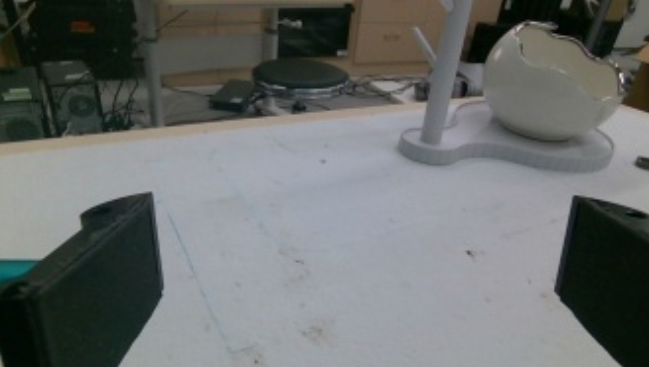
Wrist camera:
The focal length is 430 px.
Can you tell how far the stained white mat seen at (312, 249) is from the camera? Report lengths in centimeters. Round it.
28 centimeters

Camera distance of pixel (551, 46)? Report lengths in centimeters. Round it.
48 centimeters

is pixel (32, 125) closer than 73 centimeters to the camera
no

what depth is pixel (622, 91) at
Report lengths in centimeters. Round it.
43 centimeters

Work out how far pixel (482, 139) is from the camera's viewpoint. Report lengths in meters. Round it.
0.44 meters

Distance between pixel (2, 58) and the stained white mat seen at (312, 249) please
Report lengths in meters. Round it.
2.35 meters

